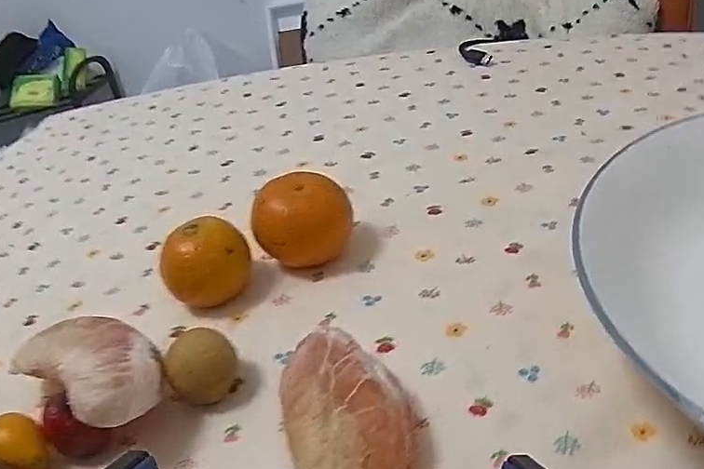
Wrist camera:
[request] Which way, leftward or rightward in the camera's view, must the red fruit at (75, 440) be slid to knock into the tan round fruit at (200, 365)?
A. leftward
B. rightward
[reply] B. rightward
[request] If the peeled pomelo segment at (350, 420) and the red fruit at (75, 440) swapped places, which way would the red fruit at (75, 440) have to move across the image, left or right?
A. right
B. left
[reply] A. right
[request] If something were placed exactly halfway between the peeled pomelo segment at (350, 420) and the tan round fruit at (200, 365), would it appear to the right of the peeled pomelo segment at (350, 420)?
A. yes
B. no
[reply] B. no
